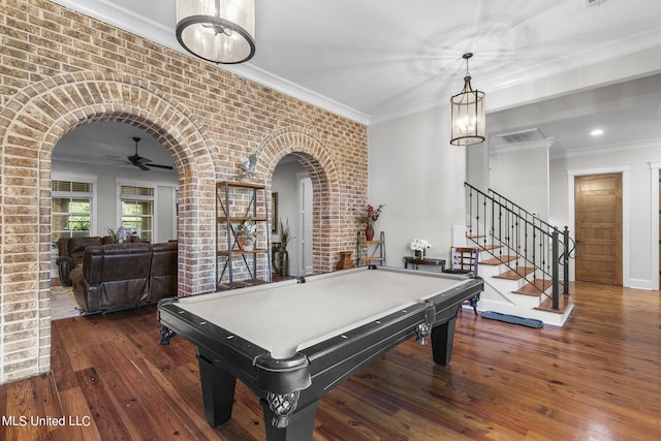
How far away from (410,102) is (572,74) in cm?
196

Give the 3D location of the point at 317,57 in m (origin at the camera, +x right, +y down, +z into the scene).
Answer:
(-0.15, -1.85, 3.44)

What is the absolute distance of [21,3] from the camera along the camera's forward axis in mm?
2270

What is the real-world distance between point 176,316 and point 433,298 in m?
1.42

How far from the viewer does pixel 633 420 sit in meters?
1.83

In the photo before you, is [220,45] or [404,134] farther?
[404,134]

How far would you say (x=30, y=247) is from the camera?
90.1 inches

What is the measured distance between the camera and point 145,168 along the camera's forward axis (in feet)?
20.7

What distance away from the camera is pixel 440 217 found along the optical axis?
4.52 m

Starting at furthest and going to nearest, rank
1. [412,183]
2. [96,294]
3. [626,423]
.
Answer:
[412,183] > [96,294] > [626,423]

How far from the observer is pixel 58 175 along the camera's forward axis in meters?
7.19

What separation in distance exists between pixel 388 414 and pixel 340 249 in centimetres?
311

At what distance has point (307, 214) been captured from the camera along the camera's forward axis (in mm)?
6832

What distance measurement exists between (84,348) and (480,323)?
4.18 meters

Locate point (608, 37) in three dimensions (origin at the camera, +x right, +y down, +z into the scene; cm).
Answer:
(277, -182, 301)

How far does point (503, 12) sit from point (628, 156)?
542cm

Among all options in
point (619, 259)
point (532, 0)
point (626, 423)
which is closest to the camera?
point (626, 423)

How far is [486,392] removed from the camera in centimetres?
212

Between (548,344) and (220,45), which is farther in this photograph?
(548,344)

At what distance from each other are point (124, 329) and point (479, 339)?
3.87 metres

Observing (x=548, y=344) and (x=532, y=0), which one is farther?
(x=548, y=344)

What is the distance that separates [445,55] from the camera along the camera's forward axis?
335 cm

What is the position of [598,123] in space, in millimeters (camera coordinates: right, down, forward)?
(4312, -1562, 4871)
